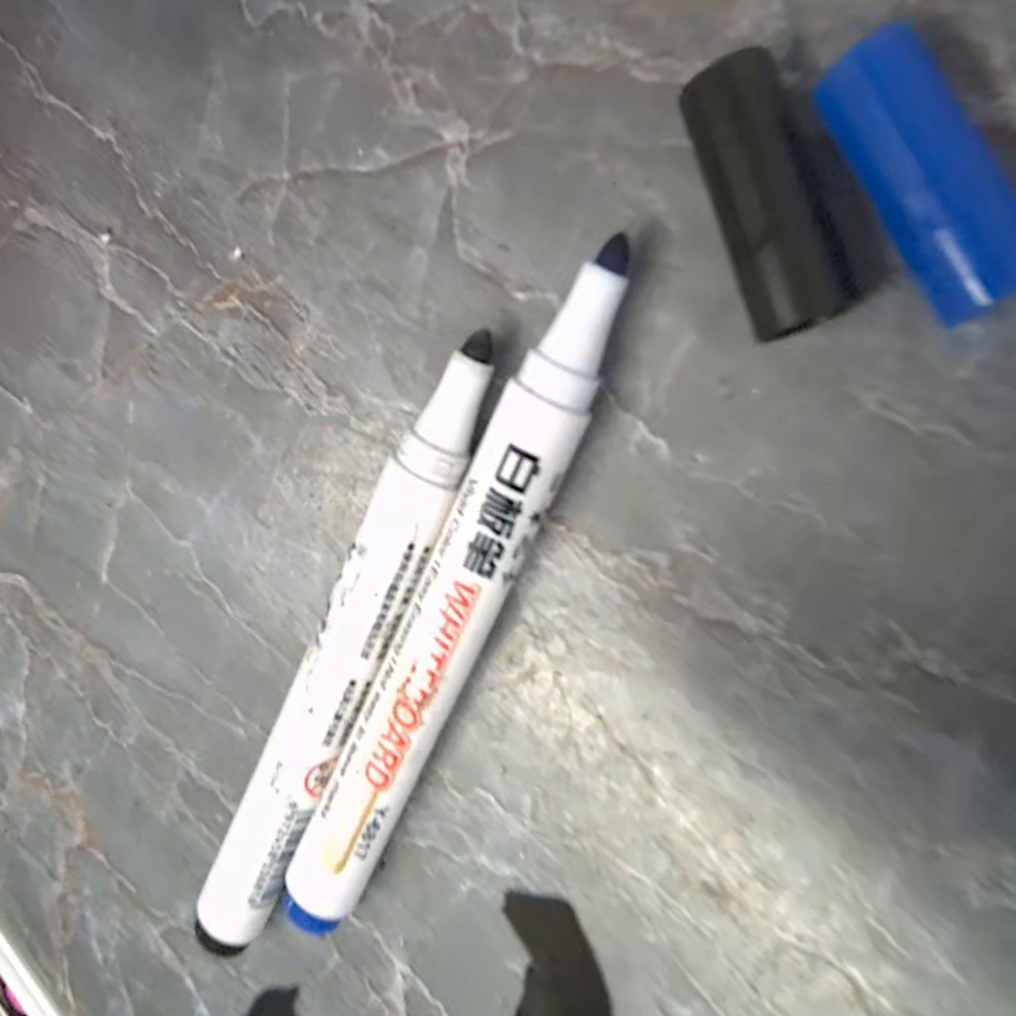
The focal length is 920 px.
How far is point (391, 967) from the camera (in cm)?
17.6
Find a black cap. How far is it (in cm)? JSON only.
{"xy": [783, 241], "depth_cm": 11.8}
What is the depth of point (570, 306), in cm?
13.4
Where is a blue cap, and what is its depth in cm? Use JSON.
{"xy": [974, 246], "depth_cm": 10.9}
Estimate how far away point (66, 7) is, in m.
0.18
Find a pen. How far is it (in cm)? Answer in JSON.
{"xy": [537, 422], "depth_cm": 13.5}
